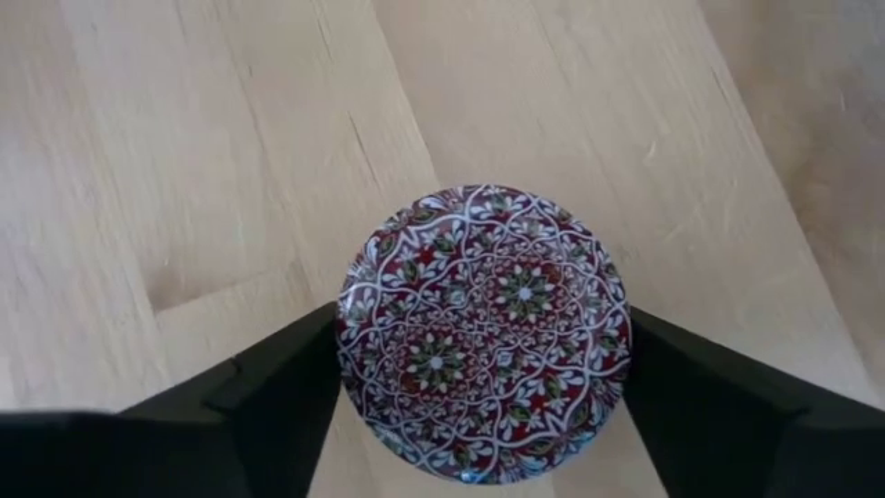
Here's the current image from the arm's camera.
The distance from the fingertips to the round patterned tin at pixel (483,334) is 0.02 metres.
